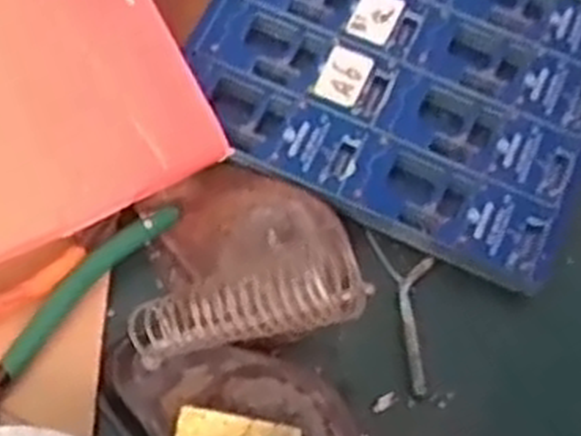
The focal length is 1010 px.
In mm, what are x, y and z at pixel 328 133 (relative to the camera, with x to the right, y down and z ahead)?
(17, -39, 474)

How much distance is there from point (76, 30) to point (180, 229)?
0.095 metres

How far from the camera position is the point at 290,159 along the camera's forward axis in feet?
1.521

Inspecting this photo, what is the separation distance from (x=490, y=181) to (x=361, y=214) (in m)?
0.061

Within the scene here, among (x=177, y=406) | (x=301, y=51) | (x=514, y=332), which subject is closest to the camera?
(x=177, y=406)

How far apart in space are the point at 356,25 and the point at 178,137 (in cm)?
12.5

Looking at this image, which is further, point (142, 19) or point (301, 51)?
point (301, 51)

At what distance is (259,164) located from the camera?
0.459 metres

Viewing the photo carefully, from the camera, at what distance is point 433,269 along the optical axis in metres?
0.462

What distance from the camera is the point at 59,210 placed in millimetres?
405

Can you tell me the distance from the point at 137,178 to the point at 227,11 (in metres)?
0.117

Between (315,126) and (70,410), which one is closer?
(70,410)

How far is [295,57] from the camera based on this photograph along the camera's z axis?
1.643ft

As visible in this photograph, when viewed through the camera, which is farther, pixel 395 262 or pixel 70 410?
pixel 395 262

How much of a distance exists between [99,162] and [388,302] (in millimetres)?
141

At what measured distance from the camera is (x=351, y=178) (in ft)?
1.513

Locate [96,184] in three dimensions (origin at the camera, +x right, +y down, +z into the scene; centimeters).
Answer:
(-7.9, -1.4, 41.1)

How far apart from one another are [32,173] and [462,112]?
0.688ft

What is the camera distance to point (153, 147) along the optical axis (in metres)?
0.422

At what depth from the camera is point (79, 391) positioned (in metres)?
0.407

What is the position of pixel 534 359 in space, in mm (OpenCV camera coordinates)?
(107, 63, 455)

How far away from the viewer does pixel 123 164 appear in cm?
41.5

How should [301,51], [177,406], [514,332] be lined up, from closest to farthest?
[177,406]
[514,332]
[301,51]
